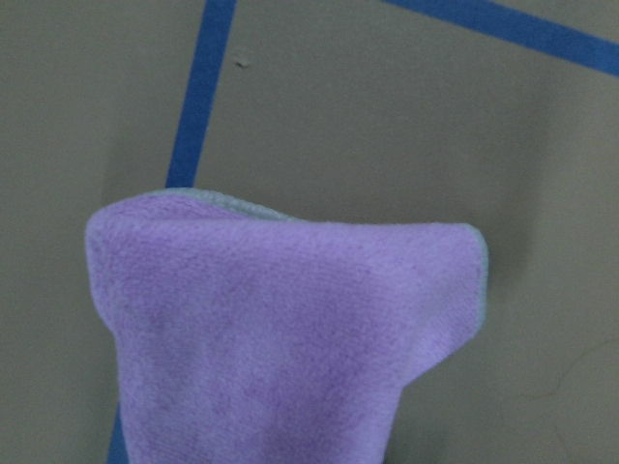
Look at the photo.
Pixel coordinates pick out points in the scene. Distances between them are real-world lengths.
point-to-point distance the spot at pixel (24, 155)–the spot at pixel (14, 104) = 1.8 cm
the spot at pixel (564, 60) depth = 15.4 cm
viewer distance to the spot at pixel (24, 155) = 16.2 cm
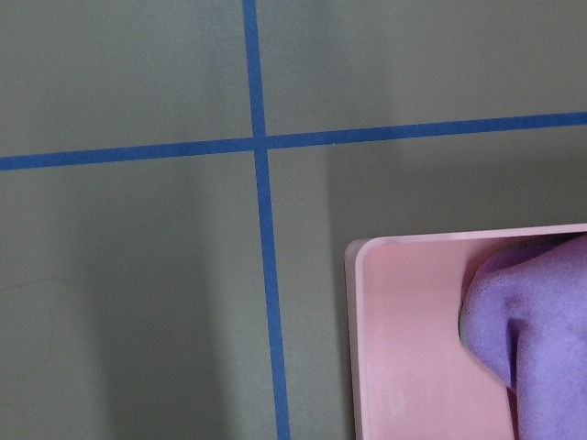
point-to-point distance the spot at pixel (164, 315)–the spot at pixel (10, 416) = 14.1 cm
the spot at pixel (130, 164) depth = 32.1 cm
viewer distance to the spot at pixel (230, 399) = 32.8 cm
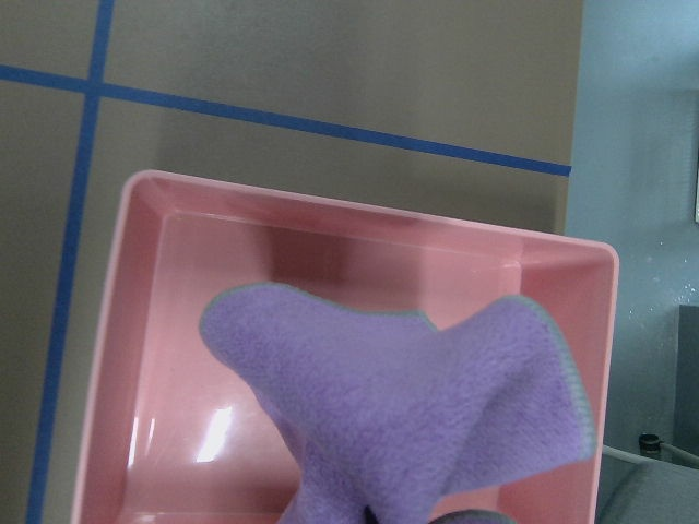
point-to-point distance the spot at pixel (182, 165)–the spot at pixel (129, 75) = 7.5 cm
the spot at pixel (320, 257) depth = 40.0 cm
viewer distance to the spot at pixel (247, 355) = 17.1 cm
